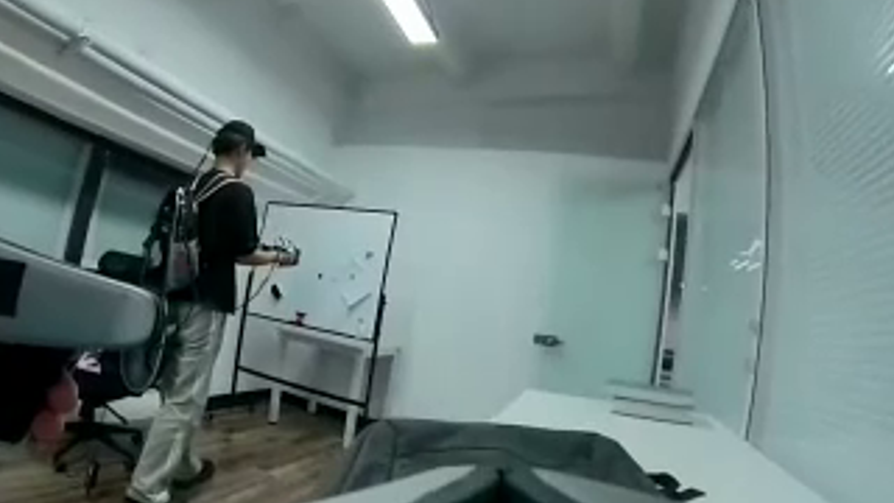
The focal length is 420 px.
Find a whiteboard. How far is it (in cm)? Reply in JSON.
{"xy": [331, 289], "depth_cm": 288.3}
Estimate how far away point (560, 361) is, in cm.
306.9
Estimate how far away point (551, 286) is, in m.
3.18
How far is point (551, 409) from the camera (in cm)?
109.4
